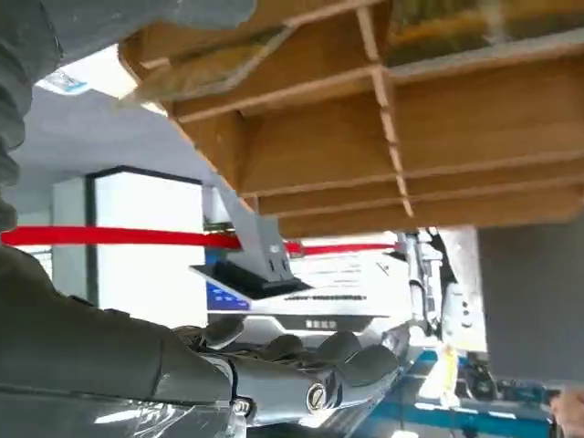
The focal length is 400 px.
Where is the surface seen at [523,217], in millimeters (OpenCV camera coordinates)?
(142, -1, 242)

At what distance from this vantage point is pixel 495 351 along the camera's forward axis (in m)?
0.286

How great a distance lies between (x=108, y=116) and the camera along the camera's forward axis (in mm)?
2281

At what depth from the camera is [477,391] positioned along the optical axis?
6.768ft

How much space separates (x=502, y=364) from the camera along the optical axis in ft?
0.928

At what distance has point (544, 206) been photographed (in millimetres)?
238

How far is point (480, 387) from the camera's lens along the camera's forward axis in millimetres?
2059

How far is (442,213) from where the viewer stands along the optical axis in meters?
0.258

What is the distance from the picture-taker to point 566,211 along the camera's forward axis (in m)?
0.233

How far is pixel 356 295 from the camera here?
26.451 ft
